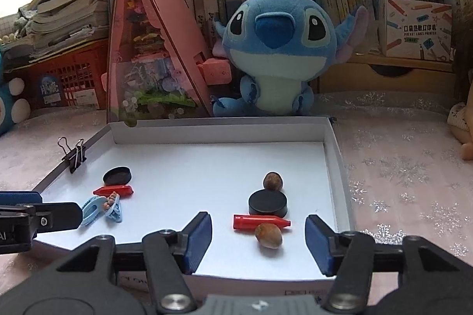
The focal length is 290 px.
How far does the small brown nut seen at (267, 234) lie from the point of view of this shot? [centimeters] Approximately 21.1 cm.
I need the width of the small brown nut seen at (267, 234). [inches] Approximately 0.8 in.
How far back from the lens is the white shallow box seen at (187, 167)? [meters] Approximately 0.323 m.
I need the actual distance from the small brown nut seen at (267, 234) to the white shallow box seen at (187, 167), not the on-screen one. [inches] Approximately 5.9 in.
